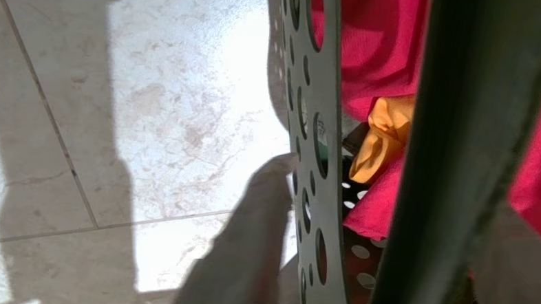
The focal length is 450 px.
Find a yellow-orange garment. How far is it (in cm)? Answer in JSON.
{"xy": [385, 140], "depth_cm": 28.7}
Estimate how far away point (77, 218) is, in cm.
47.9
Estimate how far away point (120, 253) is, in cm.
51.0
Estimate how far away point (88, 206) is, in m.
0.475
